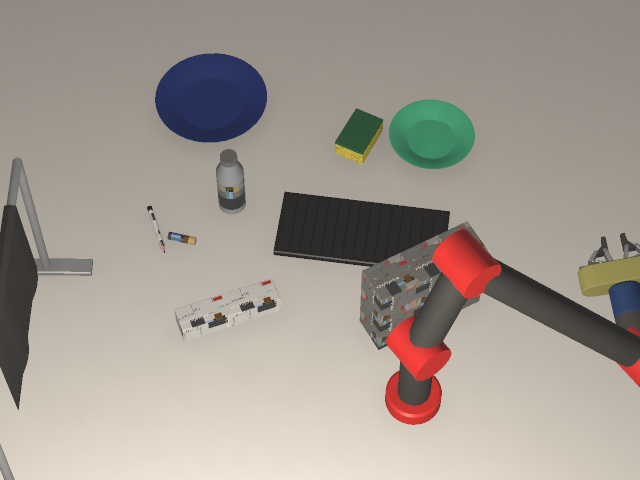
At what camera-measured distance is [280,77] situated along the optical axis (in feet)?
9.90

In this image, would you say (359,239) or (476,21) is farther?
(476,21)

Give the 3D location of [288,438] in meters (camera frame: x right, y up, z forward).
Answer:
(-0.052, -0.328, 2.616)

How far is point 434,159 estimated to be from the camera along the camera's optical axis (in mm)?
2910

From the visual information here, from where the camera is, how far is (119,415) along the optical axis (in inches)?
103.86

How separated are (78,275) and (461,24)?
0.91m

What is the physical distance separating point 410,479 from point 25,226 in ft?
2.73

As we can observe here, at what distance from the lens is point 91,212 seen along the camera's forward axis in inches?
112.34

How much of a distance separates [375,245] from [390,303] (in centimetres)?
23.3

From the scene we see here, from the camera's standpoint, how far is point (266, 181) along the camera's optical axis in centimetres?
289.0

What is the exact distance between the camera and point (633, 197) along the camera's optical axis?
113.08 inches

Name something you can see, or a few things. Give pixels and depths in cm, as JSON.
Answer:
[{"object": "bottle", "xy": [230, 183], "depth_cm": 276.8}, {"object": "sponge", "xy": [359, 136], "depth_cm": 289.8}]

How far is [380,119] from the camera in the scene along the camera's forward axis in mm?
2919

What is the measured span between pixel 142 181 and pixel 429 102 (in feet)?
1.82

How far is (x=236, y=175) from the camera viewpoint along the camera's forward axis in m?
2.76

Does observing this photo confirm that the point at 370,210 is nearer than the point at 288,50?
Yes

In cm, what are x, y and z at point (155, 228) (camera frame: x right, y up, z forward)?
(-29.4, 2.1, 282.5)

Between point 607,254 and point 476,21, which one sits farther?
point 476,21
